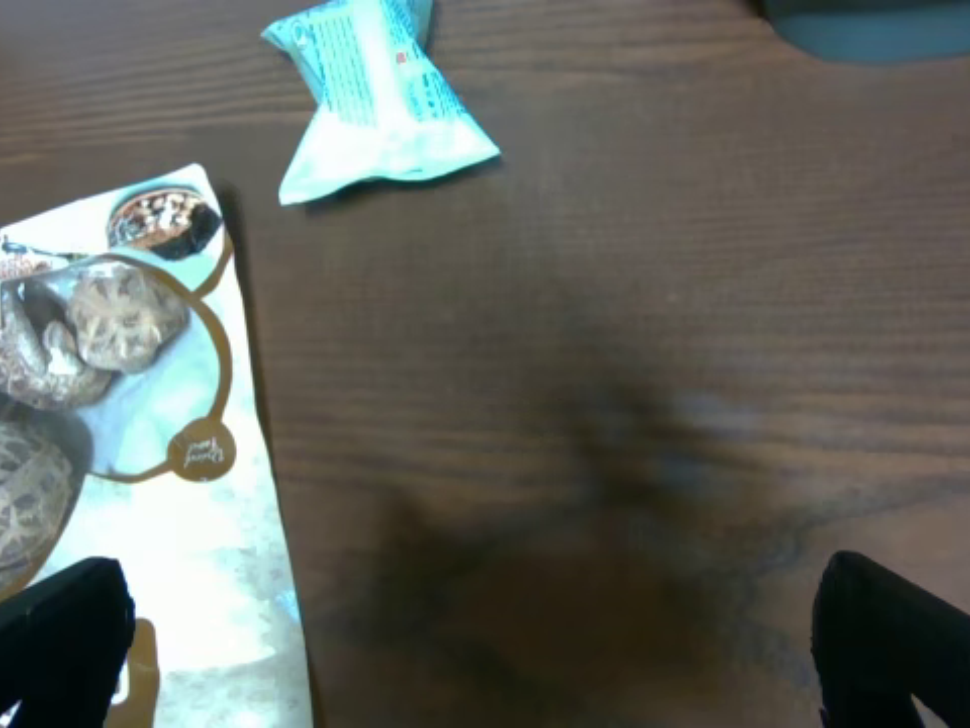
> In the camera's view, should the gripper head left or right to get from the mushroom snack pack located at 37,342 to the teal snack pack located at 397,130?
right
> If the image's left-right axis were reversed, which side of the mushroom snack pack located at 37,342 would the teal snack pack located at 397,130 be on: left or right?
left
